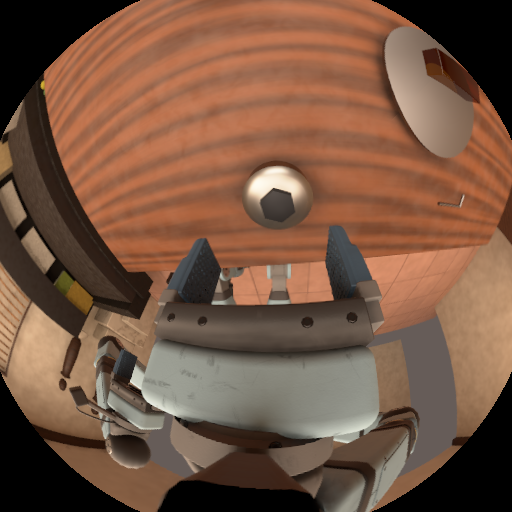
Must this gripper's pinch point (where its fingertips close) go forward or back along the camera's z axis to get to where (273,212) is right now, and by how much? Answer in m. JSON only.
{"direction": "forward", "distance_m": 0.081}

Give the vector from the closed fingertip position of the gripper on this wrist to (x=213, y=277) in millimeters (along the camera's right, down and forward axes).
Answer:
(-44, 22, 4)

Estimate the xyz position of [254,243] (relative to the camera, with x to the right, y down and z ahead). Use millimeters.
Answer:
(-3, -24, 328)

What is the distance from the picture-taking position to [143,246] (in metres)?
0.36

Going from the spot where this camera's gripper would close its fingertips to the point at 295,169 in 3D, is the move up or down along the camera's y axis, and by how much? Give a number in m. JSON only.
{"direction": "up", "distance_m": 0.108}

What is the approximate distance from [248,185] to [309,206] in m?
0.09

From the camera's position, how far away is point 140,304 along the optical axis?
4.461 feet

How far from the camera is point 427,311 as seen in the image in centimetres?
210.5

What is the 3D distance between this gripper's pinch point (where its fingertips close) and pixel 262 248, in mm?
204

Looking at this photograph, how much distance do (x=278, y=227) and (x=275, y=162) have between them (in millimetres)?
94

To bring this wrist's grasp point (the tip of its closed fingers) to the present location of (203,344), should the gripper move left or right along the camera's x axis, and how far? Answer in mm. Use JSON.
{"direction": "left", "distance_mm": 31}

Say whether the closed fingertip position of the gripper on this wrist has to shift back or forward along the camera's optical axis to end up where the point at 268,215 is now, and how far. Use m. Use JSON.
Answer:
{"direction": "forward", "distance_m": 0.086}

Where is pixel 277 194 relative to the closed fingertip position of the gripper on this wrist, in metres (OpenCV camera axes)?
(0.016, -0.071, 0.065)

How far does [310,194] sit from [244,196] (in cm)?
9.0

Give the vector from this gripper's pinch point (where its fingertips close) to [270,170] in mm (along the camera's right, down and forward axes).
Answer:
(8, -102, 61)

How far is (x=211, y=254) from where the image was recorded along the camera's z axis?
0.13 metres

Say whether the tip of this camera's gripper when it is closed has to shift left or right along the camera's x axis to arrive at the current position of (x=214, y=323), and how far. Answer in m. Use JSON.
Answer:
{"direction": "left", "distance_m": 0.027}

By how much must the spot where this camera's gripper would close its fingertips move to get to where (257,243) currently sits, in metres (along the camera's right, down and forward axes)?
(-0.007, -0.020, 0.196)

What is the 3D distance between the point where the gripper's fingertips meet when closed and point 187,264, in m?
0.06

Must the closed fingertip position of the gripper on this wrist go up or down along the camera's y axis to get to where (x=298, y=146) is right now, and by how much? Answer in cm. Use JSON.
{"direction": "up", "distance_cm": 14.7}
